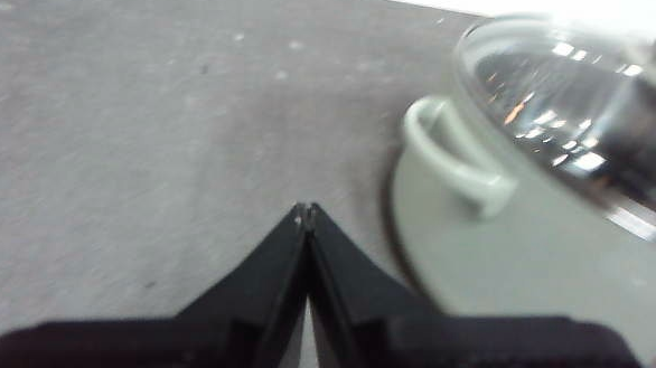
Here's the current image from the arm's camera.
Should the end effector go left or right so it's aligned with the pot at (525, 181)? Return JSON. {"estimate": "right"}
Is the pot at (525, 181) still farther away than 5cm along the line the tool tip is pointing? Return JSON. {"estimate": true}
